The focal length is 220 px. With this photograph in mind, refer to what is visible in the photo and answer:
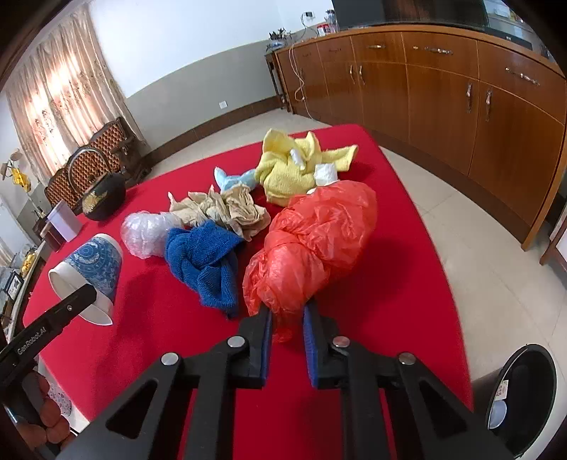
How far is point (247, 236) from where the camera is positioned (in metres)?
0.20

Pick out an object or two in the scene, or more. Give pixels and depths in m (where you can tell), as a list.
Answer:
- tabletop [408,248]: 0.158 m
- light blue scrap [232,179]
- crumpled red plastic bag [312,248]: 0.106 m
- black bin [521,396]
- beige crumpled cloth [223,211]: 0.189 m
- blue towel [207,258]: 0.168 m

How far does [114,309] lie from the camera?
0.20 metres

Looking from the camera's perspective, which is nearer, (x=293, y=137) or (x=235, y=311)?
(x=235, y=311)

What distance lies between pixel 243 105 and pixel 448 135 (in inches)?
89.86

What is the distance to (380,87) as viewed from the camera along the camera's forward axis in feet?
2.79

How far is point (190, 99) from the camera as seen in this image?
1.90 metres

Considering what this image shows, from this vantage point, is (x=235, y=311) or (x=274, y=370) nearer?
(x=274, y=370)

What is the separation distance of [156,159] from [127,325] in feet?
8.82

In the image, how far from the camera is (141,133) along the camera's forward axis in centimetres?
189.6

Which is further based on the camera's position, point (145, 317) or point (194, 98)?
point (194, 98)

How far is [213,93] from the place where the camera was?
1957 mm

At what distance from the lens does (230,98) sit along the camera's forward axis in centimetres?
207.7

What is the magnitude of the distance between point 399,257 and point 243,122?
2.62 meters

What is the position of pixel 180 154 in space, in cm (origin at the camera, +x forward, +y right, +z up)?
(211.5, -118.0, 100.5)

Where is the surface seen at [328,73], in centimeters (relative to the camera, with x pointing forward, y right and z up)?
(112.7, 29.4, 116.4)

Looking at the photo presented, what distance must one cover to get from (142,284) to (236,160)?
0.864 ft

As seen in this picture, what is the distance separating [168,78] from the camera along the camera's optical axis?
161.2 centimetres
